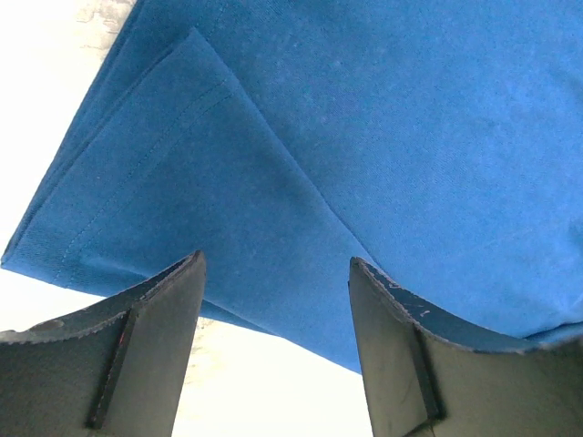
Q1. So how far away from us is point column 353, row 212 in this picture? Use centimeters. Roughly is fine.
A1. 22 centimeters

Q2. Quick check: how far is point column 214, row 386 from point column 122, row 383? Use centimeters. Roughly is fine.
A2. 19 centimeters

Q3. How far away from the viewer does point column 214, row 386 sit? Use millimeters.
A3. 246 millimeters

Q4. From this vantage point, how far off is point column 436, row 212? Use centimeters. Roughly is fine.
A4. 25 centimeters

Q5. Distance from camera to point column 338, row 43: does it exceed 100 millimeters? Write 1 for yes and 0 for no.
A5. 1

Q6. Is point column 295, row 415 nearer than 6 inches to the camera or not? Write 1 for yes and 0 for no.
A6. 0

